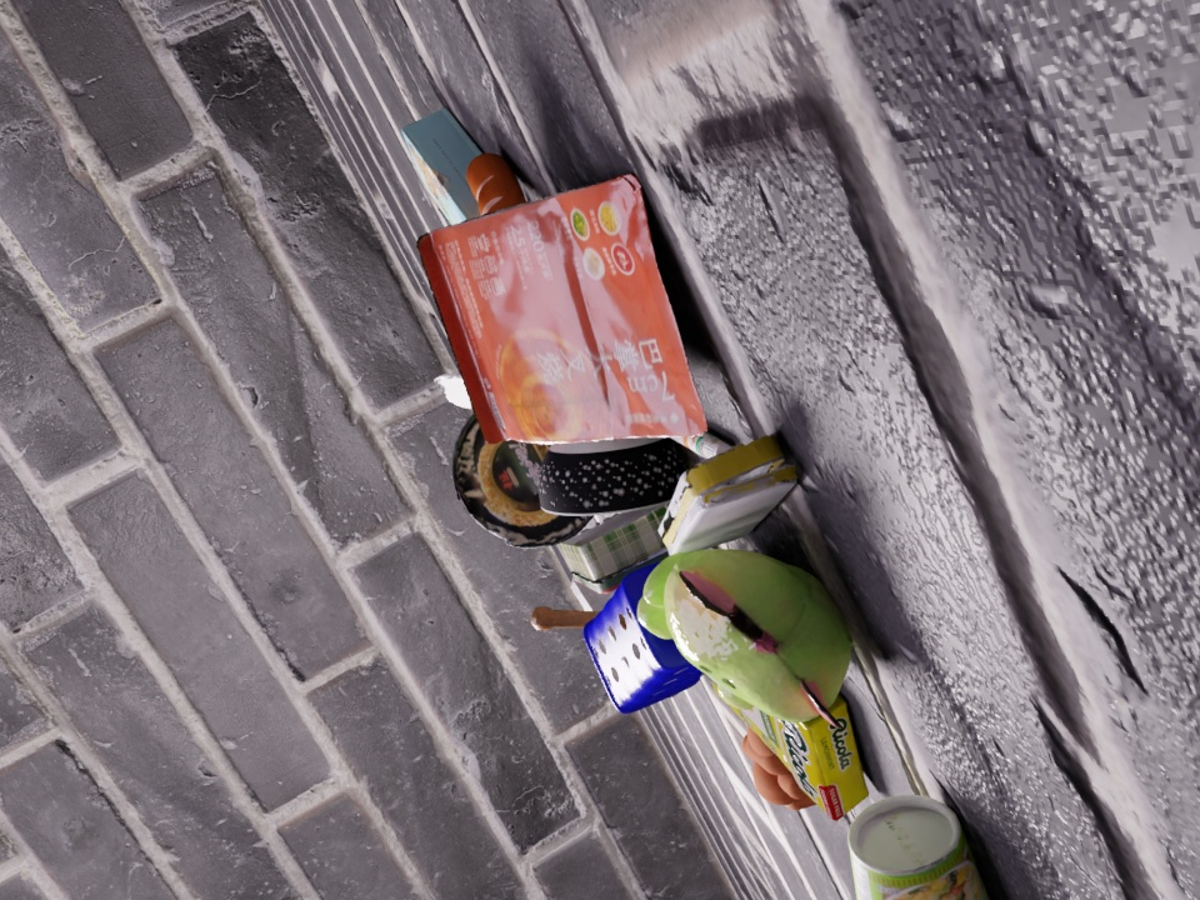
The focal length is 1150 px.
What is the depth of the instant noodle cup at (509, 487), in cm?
105.5
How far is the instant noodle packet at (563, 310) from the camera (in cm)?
75.7
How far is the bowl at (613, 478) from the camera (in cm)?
91.3
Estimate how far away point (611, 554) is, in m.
0.98
